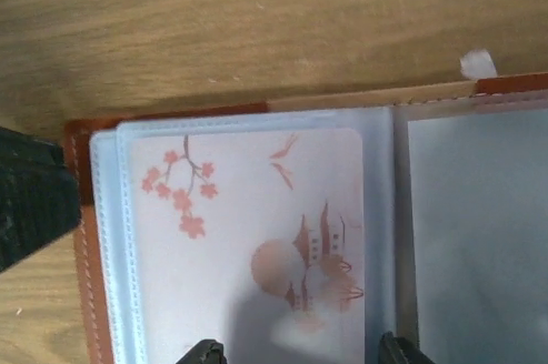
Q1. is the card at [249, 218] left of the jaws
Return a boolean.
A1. true

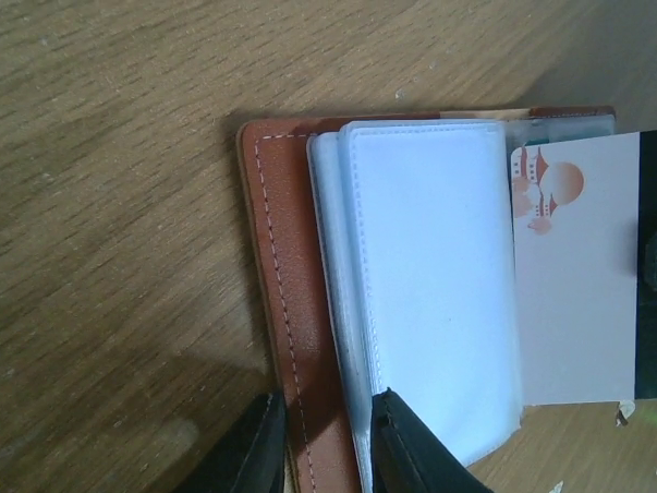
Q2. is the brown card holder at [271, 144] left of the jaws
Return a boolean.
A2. true

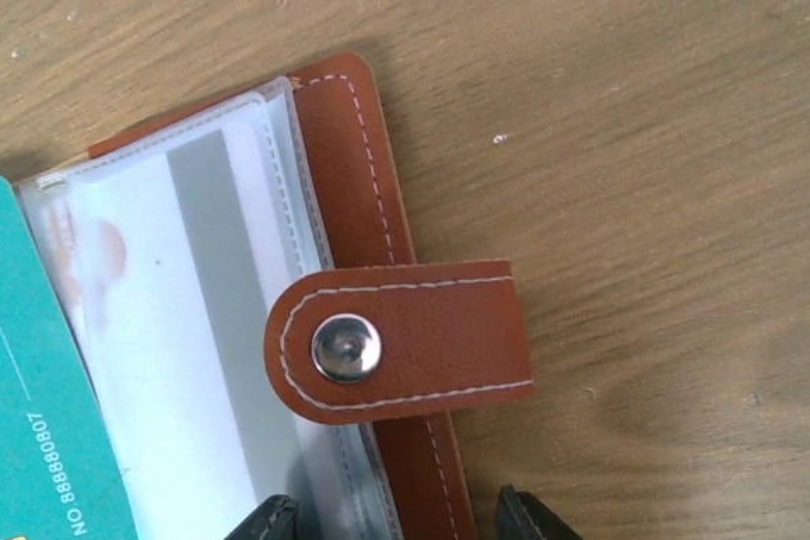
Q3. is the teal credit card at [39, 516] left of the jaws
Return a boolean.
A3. true

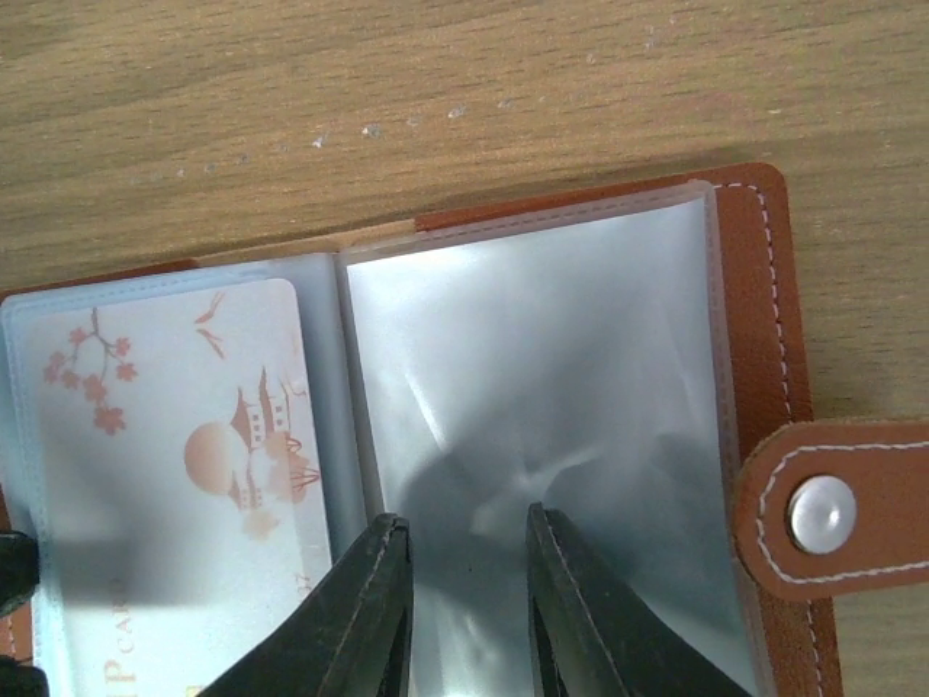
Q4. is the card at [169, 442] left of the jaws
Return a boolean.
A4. true

